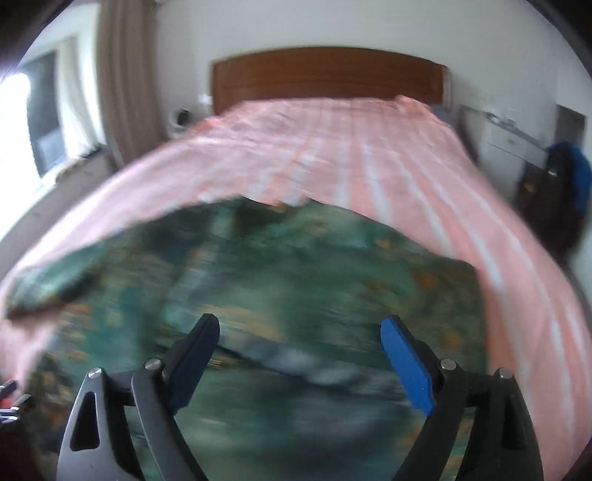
I want the depth gap: how far behind the spot at [432, 96] is the spot at [218, 82]? Tell me briefly.
=> Roughly 0.223 m farther from the camera.
Please tell me the depth of the brown wooden headboard at pixel [326, 74] as seen from the camera. Tell me briefly.
=> Close to 1.259 m.
How far into the scene is the spot at [120, 319], counting from the camera? Tell me briefly.
=> 0.214 m, roughly.
camera to the spot at [355, 382] distance pls
Answer in a sentence.
=> I'd say 0.156 m.
distance camera the spot at [117, 288]
Tell me briefly.
=> Somewhere near 0.250 m.
Camera distance of the spot at [177, 128]? Tell me briefly.
=> Somewhere near 1.670 m.
Range to the spot at [265, 299]? Tell me briefly.
=> Looks like 0.217 m.
